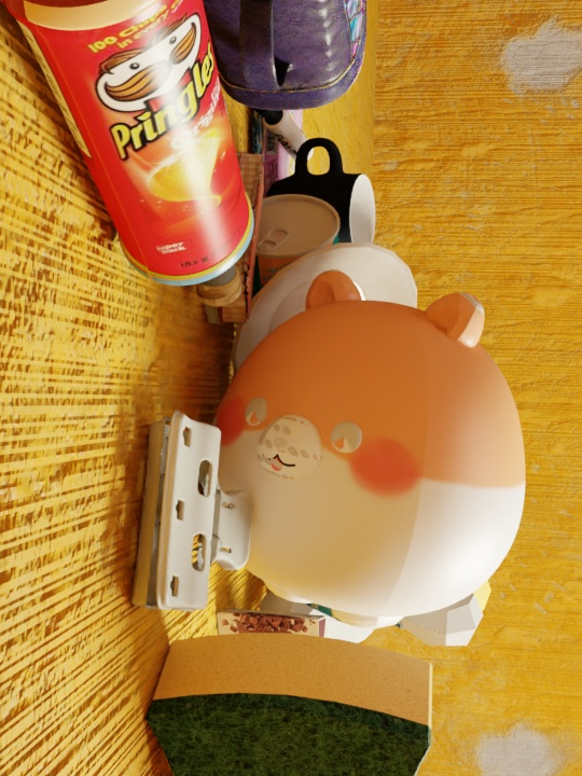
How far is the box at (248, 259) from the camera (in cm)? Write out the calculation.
Endpoints: (261, 154), (223, 323)
Physical span ≈ 15.1 cm
Span in pixels = sqrt((261 - 223)^2 + (323 - 154)^2) = 173 px
Focal length ≈ 990 px
Distance from the camera = focal length * physical span / span in pixels = 990 * 15.1 / 173 = 86.4 cm
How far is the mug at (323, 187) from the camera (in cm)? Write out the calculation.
Endpoints: (278, 180), (373, 240)
Physical span ≈ 11.4 cm
Span in pixels = sqrt((373 - 278)^2 + (240 - 180)^2) = 112 px
Distance from the camera = focal length * physical span / span in pixels = 990 * 11.4 / 112 = 100.8 cm
